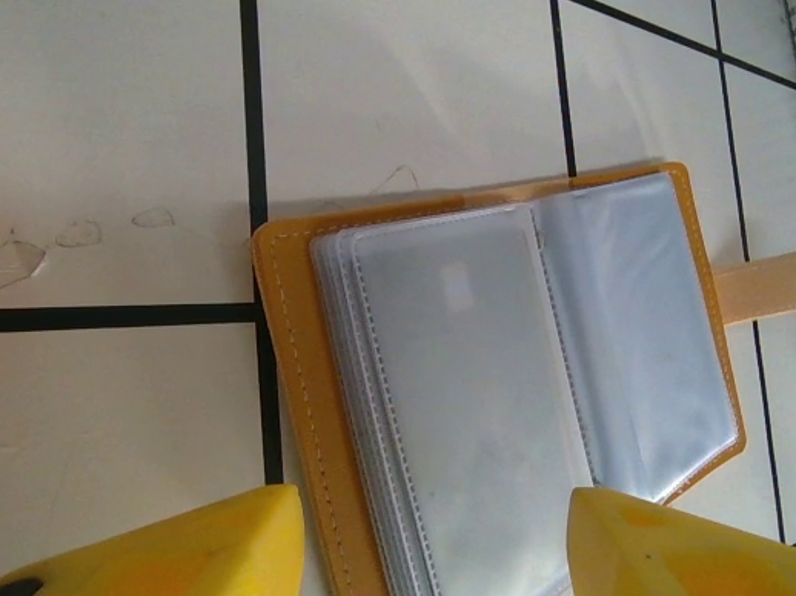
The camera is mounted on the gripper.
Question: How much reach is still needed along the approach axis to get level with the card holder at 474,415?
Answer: around 4.4 centimeters

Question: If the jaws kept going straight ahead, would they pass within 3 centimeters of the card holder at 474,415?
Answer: yes

